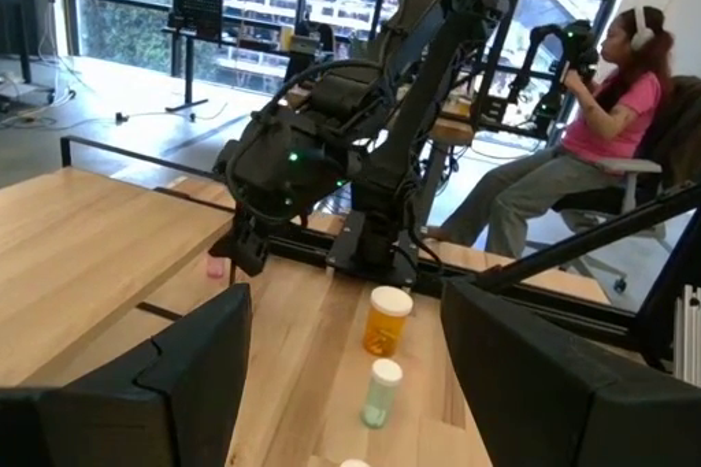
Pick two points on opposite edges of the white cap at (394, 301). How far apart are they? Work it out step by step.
True span ≈ 4.4 cm
Opposite edges: (371, 301), (411, 301)
Span in pixels = 411 - 371 = 40 px
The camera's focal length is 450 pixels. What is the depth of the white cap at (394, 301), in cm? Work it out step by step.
Distance = focal length × true span / span in pixels = 450 × 4.4 / 40 = 49.5 cm
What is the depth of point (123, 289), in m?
0.30
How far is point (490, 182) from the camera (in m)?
2.26
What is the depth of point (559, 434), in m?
0.06
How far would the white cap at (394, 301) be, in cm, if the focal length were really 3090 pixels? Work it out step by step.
Distance = focal length × true span / span in pixels = 3090 × 4.4 / 40 = 339.9 cm
